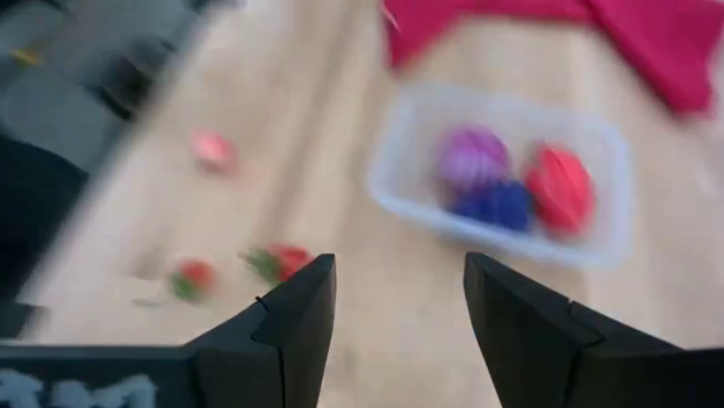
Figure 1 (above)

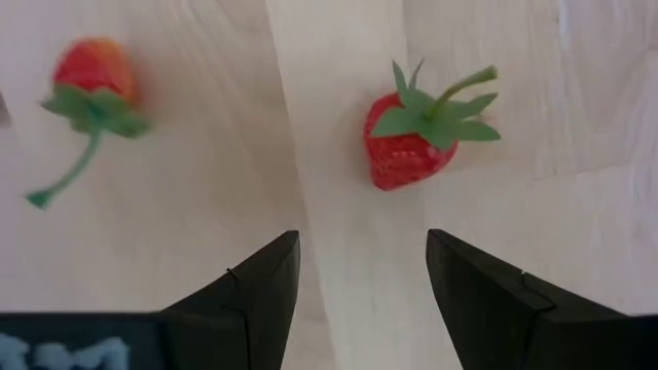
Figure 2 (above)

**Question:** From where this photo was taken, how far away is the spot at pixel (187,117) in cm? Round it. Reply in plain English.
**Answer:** About 12 cm.

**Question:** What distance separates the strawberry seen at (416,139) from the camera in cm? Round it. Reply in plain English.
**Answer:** It's 11 cm away.

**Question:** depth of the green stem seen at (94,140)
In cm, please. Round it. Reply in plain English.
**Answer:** 12 cm, roughly.

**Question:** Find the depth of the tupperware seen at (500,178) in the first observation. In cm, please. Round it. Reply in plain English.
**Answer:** Close to 28 cm.

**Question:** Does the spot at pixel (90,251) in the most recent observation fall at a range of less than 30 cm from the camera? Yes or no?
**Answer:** yes

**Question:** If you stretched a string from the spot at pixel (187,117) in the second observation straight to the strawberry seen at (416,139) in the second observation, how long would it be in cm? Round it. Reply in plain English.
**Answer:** About 8 cm apart.

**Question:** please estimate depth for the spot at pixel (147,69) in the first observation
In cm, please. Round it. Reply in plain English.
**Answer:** 38 cm.

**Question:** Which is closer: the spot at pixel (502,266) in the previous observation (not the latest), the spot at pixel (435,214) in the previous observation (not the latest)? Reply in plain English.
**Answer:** The nearer one is the spot at pixel (502,266) in the previous observation (not the latest).

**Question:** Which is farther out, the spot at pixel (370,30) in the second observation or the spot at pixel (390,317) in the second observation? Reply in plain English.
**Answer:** The spot at pixel (390,317) in the second observation, I'd say.

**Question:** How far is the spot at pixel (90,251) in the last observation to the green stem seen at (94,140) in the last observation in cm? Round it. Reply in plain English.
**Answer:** 4 cm

